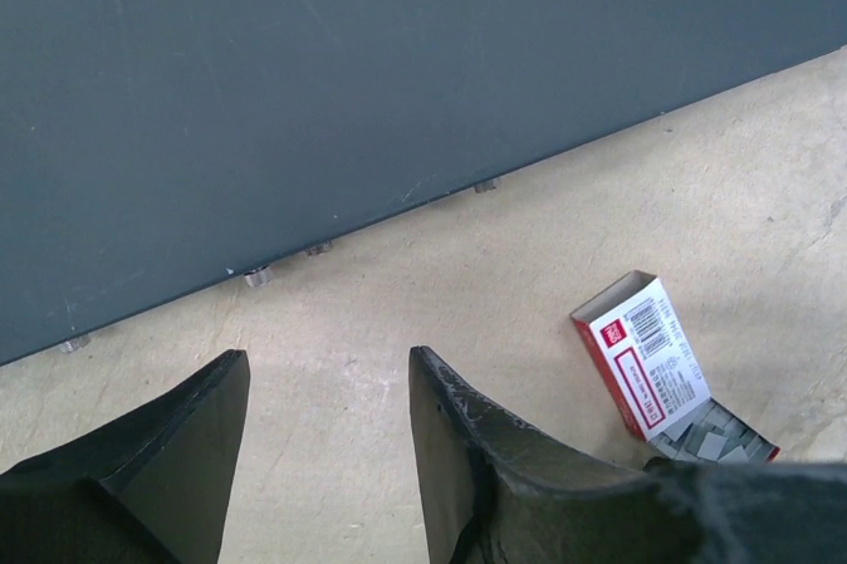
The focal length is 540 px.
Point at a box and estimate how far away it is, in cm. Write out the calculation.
Pixel: (628, 325)
Opposite edges: (624, 419), (699, 366)
Size in pixels = √((699 − 624)² + (419 − 366)²) = 92 px
Physical size ≈ 4.1 cm
Distance from the camera = focal length × physical size ÷ size in pixels = 540 × 4.1 ÷ 92 = 24.1 cm
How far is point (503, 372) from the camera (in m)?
0.241
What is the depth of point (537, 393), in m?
0.246
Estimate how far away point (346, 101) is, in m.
0.167
